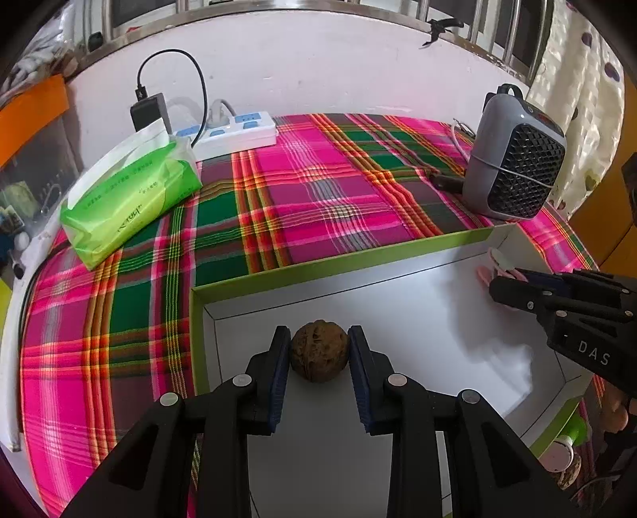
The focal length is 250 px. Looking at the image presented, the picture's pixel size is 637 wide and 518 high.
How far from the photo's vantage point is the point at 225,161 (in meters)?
0.242

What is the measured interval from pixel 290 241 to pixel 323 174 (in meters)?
0.099

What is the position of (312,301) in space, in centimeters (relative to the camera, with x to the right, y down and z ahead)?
(-0.3, 1.8, 14.5)

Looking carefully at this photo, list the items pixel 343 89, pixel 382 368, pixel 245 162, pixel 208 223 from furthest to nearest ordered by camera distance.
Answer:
pixel 343 89 → pixel 245 162 → pixel 208 223 → pixel 382 368

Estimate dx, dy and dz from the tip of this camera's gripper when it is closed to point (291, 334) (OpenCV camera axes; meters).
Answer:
(-0.015, 0.000, 0.001)

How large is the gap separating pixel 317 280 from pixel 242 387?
73 millimetres

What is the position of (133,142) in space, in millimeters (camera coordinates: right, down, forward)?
(-161, -112, 146)

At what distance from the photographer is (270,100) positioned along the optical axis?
0.338 metres

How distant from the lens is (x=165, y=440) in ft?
0.145

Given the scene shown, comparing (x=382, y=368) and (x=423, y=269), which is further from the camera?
(x=423, y=269)

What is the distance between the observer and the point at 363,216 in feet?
0.632

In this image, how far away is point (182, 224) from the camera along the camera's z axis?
0.179m

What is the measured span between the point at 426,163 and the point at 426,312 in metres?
0.216

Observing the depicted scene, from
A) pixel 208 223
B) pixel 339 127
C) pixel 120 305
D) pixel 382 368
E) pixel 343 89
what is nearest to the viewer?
pixel 382 368

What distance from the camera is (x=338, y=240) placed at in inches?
6.93

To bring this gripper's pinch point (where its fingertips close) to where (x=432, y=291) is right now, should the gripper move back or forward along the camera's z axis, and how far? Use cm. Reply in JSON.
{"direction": "forward", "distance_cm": 2.2}

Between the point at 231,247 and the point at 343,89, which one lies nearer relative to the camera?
the point at 231,247

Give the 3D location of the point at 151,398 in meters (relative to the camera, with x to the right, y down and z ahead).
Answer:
(-0.096, 0.073, 0.102)

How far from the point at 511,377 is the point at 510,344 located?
26mm

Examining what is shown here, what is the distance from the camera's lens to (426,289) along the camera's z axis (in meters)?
0.153

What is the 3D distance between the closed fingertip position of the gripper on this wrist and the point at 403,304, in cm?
5.7

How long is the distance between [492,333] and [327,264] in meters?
0.126

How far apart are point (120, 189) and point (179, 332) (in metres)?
0.142

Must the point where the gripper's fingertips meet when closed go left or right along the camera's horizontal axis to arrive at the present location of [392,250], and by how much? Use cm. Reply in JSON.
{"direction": "right", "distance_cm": 4.1}

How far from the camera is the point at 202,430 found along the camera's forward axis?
61mm

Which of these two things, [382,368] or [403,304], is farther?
[403,304]

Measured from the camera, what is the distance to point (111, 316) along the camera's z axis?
0.127m
